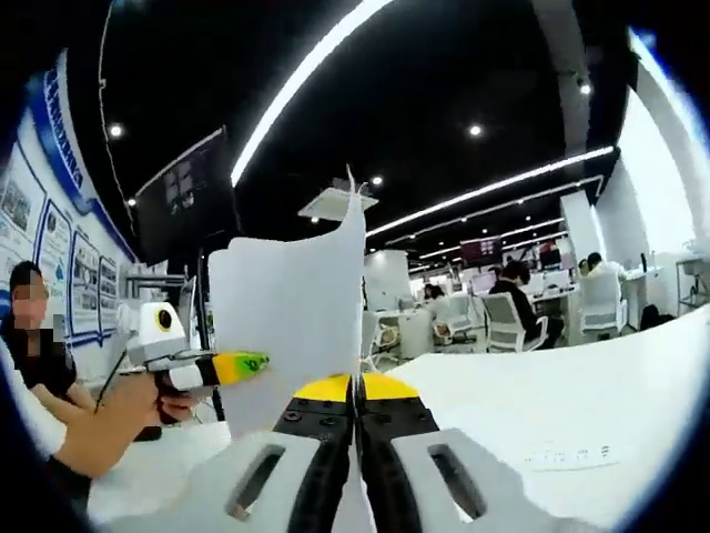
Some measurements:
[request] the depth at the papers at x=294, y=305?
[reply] 0.20 metres
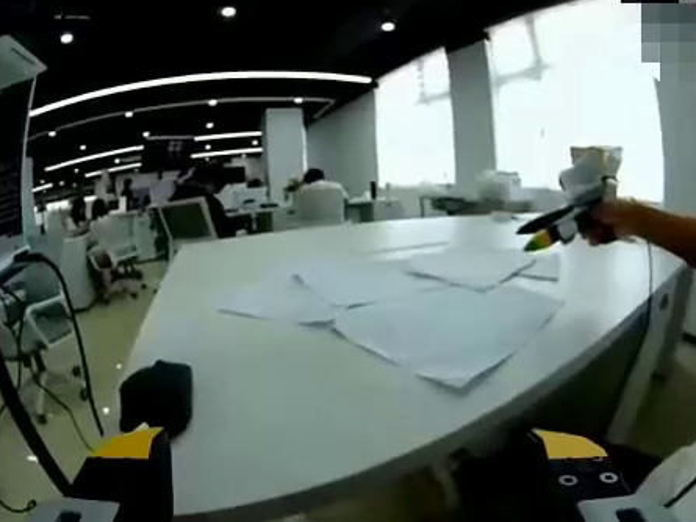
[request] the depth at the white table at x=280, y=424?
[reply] 0.22 metres
